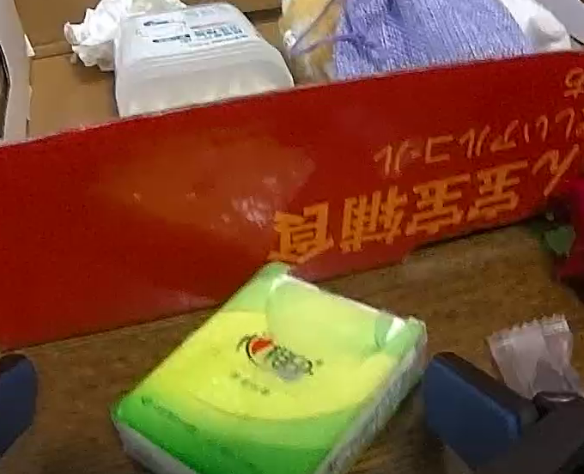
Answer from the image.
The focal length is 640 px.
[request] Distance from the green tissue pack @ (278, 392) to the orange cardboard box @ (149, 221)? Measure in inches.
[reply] 2.2
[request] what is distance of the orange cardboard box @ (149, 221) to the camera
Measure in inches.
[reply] 6.3
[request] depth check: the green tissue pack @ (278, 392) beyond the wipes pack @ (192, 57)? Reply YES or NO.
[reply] NO.
